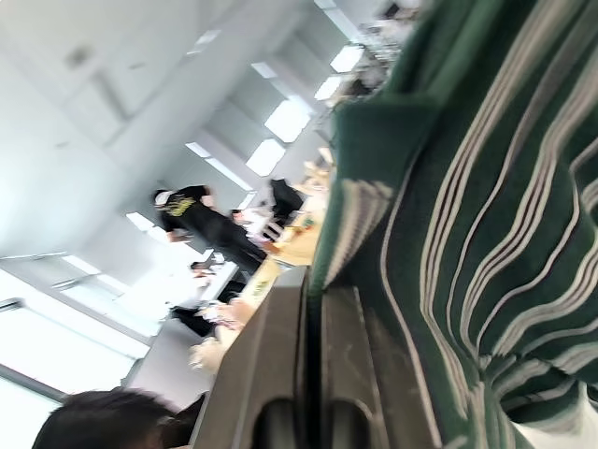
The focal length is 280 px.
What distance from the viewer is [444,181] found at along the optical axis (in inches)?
3.42

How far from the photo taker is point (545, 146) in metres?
0.10

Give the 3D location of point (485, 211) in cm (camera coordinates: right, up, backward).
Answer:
(6.4, 1.1, -10.1)

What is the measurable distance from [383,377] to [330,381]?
0.01 metres

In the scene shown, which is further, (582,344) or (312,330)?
(582,344)

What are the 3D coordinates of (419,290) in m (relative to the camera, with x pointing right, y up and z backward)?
(0.039, -0.016, -0.097)

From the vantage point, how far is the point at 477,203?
0.318ft

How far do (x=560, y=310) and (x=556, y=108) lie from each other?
0.08m

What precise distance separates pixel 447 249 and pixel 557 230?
0.05m

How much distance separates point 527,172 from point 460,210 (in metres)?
0.03

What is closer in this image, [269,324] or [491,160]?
[269,324]

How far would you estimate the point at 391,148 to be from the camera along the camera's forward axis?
0.249ft

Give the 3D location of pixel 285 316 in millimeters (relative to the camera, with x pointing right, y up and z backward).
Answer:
(-5, -17, -67)

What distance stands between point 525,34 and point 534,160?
1.58 inches

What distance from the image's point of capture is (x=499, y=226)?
0.350 feet

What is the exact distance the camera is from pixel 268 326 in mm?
65

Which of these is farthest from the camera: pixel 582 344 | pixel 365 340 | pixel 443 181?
pixel 582 344

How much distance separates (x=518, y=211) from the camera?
10.6 centimetres

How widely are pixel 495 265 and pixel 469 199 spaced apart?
3.9 cm

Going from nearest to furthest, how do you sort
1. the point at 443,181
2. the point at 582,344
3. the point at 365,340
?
the point at 365,340
the point at 443,181
the point at 582,344

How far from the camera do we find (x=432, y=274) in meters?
0.10

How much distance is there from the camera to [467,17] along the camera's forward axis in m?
0.07
